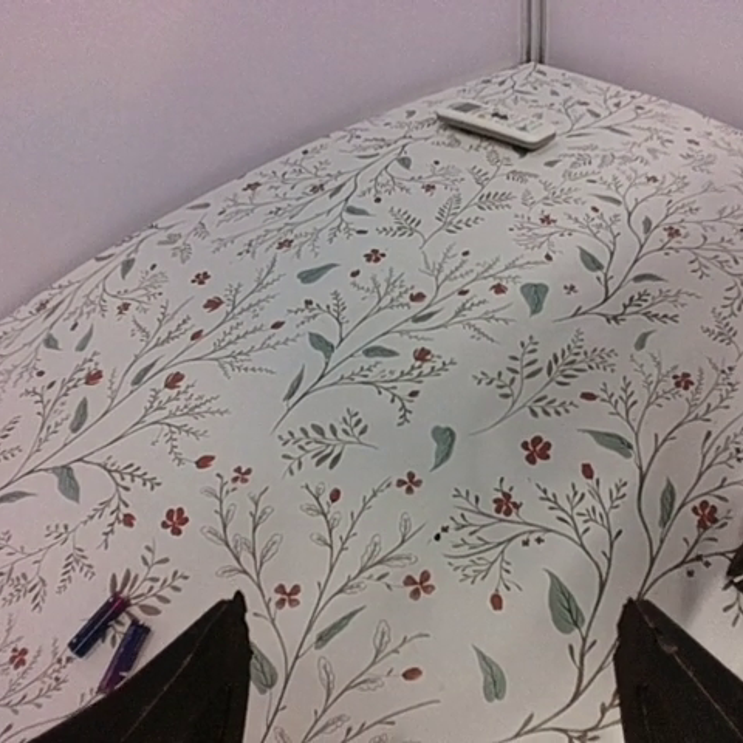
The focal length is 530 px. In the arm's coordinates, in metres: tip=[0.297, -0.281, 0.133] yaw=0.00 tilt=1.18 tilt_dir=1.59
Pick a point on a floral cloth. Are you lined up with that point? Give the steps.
Floral cloth: at (434, 387)
Spot straight below the gripper: (447, 698)
Error right in the picture ≈ -0.005 m
Error up in the picture ≈ 0.169 m
Picture right, in the arm's axes = (cos(yaw), sin(yaw)) = (cos(0.00), sin(0.00)) = (1.000, 0.000)
Picture up, in the arm's axes = (-sin(yaw), cos(yaw)) = (0.000, 1.000)
Move = error right * picture right + error up * picture up = -0.005 * (1.000, 0.000) + 0.169 * (0.000, 1.000) = (-0.005, 0.169) m
Target = tip + move = (0.297, -0.281) + (-0.005, 0.169) = (0.292, -0.112) m
Length of the move = sqrt((-0.005)^2 + 0.169^2) = 0.169 m
Lined up (within 0.02 m)? 0.169 >= 0.02, so no
